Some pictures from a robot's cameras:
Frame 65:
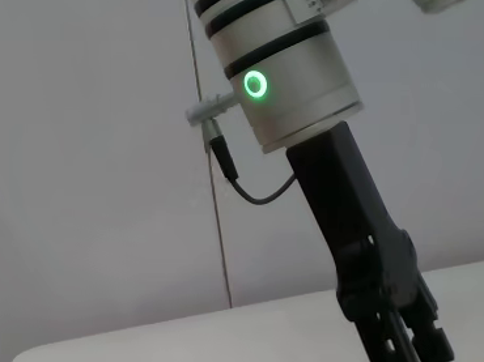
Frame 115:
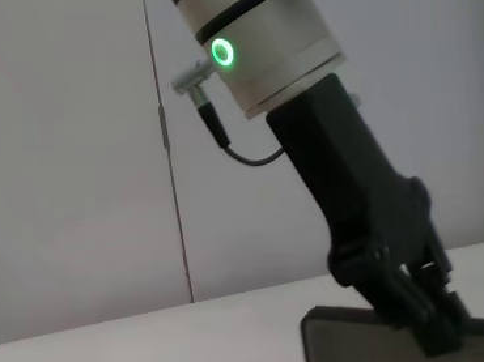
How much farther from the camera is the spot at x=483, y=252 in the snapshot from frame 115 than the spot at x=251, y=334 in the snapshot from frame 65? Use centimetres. 12.3 cm
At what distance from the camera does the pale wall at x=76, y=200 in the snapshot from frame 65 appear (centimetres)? 76.5 cm
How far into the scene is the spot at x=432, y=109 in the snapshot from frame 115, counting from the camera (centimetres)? 82.6 cm
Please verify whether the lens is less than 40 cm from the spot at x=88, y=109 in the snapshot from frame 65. No
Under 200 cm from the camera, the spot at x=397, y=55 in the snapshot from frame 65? Yes
